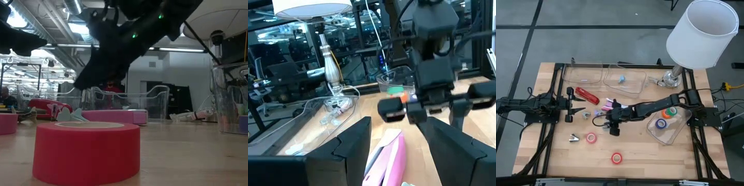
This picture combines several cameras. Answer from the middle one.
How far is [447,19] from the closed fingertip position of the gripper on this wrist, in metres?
0.192

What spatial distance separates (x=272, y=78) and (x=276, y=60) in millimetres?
1629

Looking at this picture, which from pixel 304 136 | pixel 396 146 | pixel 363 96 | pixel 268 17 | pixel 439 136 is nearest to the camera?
pixel 439 136

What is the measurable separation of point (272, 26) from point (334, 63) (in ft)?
11.776

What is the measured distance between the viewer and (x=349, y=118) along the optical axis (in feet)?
1.912

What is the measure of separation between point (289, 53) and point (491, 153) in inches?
158.87

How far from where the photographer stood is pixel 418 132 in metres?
0.417

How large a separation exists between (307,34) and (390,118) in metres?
3.673

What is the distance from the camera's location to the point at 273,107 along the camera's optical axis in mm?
3680

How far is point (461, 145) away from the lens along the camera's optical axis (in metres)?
0.065

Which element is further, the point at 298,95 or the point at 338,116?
the point at 298,95

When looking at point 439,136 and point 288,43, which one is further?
point 288,43

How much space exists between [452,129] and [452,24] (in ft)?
0.640

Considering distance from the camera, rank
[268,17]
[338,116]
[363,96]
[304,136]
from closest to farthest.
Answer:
[304,136] → [338,116] → [363,96] → [268,17]

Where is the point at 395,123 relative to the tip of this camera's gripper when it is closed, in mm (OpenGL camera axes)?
(51, -69, -371)

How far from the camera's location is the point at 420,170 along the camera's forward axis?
0.303m

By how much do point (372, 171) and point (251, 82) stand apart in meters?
2.514

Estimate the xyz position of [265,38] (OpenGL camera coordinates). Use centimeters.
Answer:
(-217.2, 111.3, -354.2)

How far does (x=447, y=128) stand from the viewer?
83 mm

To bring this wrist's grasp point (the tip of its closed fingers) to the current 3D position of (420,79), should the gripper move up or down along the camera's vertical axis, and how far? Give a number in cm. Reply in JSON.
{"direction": "up", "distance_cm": 4.0}

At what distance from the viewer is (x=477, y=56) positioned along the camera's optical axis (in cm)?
68.6

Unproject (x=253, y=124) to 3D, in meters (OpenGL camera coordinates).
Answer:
(-2.107, -0.567, -3.088)

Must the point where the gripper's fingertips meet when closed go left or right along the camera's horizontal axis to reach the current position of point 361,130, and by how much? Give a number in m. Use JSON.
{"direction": "left", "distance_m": 0.023}

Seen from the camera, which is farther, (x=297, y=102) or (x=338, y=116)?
(x=297, y=102)

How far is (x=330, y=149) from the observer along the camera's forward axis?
6.4 cm

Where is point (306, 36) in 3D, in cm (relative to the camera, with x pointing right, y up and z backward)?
(-133.6, 115.4, -349.6)

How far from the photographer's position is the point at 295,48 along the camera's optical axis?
11.681 feet
